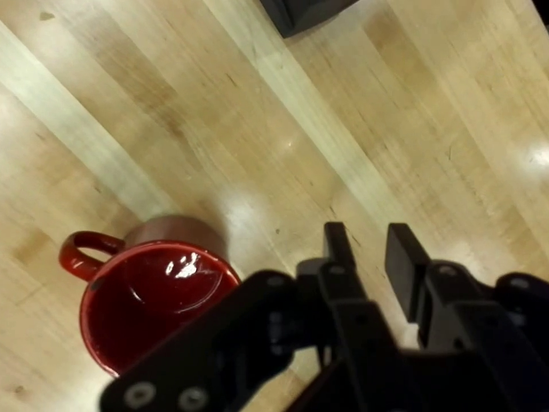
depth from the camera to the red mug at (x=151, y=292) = 30 centimetres
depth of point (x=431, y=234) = 34 centimetres
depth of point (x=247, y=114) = 30 centimetres
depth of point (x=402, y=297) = 15 centimetres
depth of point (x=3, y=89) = 27 centimetres
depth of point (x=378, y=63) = 31 centimetres
